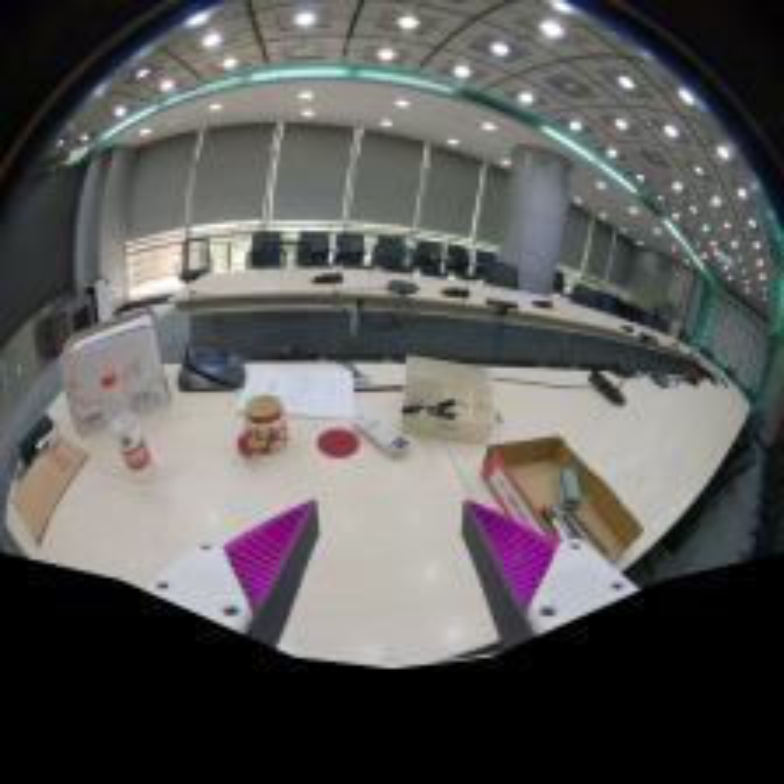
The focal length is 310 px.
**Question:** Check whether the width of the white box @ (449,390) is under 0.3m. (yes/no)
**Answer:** yes

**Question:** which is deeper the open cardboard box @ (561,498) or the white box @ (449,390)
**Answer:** I'd go with the white box.

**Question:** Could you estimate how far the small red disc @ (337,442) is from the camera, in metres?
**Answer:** Approximately 0.637m.

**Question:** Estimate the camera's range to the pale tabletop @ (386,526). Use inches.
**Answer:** I'd estimate 18.8in.

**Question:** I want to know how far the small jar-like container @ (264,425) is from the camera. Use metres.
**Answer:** Approximately 0.539m.

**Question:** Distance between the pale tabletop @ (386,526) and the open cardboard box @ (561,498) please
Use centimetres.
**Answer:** 37.1cm

